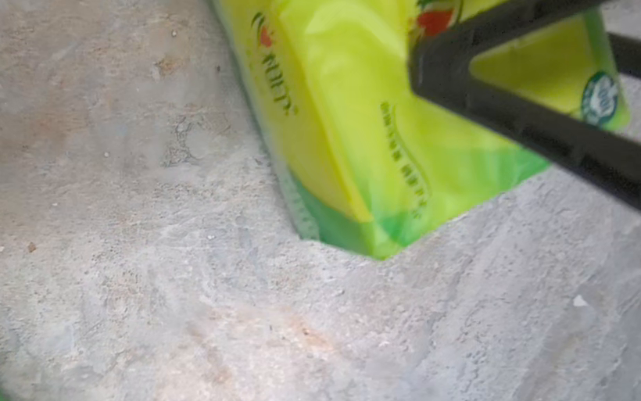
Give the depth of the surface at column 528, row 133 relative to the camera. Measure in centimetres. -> Roughly 16.1 cm.
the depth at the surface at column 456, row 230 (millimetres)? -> Around 256 mm.
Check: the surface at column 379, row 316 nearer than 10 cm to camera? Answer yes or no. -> No
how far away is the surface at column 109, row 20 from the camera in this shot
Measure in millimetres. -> It's about 189 mm away.
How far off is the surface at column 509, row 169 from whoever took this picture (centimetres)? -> Close to 19.1 cm.
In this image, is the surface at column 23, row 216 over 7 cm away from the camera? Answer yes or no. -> Yes
